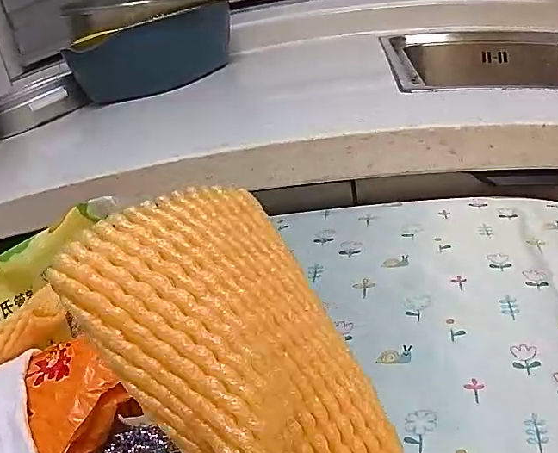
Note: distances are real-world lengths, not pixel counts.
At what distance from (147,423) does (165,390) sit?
0.389 ft

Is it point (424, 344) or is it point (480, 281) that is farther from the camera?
point (480, 281)

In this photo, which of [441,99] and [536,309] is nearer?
[536,309]

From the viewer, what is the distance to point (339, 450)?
12.8 cm

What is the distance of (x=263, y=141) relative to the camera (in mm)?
450

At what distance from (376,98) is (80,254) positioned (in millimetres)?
434

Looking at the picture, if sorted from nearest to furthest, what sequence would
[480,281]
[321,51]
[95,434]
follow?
[95,434] < [480,281] < [321,51]

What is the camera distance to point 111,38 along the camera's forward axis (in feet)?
2.308

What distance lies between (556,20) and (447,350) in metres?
0.847

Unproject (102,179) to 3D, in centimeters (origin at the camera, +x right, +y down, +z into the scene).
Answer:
(-15.9, -4.8, 47.3)

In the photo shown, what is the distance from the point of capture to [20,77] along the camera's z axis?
1.060 meters

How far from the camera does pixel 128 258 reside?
0.421ft

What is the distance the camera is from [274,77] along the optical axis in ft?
2.278

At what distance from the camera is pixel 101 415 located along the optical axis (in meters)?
0.210

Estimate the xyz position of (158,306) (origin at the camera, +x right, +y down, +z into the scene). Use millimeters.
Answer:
(-28, 18, 124)

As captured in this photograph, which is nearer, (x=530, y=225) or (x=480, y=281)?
(x=480, y=281)

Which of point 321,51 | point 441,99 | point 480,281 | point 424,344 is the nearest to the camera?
point 424,344

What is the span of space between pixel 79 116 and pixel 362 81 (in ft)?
1.463

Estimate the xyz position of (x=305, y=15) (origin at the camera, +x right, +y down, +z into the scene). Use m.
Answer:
(0.049, -0.386, 0.919)

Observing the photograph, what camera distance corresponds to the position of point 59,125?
2.537ft

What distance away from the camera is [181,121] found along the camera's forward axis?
0.583 metres

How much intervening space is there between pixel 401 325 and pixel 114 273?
217mm

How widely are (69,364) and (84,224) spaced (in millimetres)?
92
